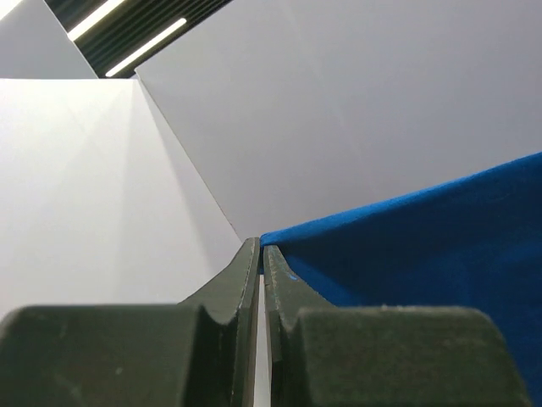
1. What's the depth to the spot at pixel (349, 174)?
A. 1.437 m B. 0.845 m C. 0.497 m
B
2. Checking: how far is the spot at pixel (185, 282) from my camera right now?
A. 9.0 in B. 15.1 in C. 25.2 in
C
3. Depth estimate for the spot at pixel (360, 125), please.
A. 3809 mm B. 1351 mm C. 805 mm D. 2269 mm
C
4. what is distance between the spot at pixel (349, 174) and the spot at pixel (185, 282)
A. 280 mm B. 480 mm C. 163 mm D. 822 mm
B
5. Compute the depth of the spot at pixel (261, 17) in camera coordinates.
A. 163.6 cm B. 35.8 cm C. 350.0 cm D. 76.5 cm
D
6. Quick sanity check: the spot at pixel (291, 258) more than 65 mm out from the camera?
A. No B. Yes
B
